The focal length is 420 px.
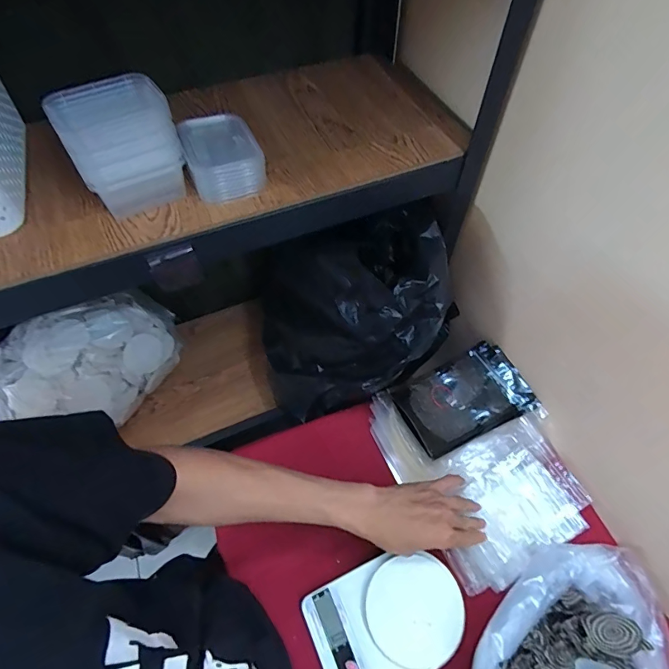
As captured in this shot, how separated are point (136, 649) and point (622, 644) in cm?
51.2

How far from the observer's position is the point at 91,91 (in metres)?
0.42

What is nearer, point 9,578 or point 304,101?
point 9,578

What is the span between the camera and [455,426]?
2.088 ft

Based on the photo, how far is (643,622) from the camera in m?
0.49

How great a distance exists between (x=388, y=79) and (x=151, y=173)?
44.9cm

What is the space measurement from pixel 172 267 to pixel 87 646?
1.202ft

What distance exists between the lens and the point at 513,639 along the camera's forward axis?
45.0cm

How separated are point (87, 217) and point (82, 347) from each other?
1.094ft

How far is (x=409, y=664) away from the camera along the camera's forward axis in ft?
1.58

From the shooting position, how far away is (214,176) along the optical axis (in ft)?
1.55

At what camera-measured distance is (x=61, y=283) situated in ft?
1.49

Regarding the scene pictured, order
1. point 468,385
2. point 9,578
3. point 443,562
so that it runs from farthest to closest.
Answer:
point 468,385
point 443,562
point 9,578

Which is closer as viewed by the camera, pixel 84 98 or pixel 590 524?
pixel 84 98

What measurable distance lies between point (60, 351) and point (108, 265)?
0.36 m

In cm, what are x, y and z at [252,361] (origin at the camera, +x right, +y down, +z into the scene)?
(-18.6, 6.1, 95.7)

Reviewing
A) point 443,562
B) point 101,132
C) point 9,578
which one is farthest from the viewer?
point 443,562

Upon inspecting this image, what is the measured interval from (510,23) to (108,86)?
0.41m

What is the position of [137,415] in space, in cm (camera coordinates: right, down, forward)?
(-41.7, 17.1, 89.6)

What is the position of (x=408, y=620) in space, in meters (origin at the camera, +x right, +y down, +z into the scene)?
(0.087, 0.337, 0.498)

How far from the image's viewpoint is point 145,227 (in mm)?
474

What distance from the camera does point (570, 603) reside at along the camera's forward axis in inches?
19.44

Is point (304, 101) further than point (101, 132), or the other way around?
point (304, 101)
